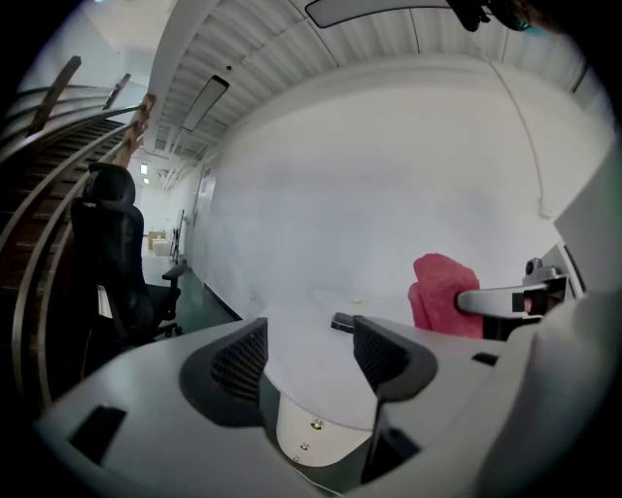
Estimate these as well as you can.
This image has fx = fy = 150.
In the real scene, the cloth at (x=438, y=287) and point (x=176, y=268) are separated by 117 centimeters, point to point.
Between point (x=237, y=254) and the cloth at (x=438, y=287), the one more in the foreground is the cloth at (x=438, y=287).
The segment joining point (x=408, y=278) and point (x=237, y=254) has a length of 138 centimeters.
